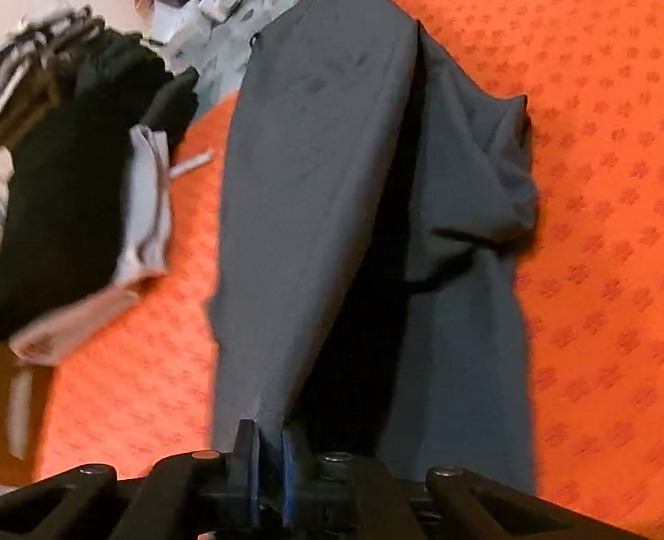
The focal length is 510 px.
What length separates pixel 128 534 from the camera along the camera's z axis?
62 millimetres

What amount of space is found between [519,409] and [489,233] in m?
0.09

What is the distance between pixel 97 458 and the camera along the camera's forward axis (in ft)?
1.47

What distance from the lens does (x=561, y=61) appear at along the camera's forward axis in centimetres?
32.2

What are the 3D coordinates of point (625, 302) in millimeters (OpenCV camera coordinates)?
(147, 13, 224)

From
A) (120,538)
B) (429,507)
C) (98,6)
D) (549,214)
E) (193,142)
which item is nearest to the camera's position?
(120,538)

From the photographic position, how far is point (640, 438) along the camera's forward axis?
0.19m

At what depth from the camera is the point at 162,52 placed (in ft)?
2.91

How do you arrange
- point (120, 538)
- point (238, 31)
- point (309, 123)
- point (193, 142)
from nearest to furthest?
point (120, 538) → point (309, 123) → point (193, 142) → point (238, 31)

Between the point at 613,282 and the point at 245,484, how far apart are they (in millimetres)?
217

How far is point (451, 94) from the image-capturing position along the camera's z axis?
13.18 inches

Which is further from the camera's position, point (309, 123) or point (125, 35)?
point (125, 35)

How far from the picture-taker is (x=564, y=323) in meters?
0.24

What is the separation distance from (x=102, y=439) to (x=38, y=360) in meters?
0.25

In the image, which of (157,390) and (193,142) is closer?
(157,390)

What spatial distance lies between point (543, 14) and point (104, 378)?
55.6 cm

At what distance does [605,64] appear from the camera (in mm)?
295

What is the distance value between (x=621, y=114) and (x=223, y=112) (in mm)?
506

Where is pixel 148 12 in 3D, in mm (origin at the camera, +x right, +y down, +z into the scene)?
(-413, -621, 1050)

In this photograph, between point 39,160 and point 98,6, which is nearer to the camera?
point 39,160

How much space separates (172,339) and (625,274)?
378 millimetres

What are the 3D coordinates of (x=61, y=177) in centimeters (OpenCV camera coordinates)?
(-31.4, -11.5, 53.6)

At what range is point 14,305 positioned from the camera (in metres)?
0.51
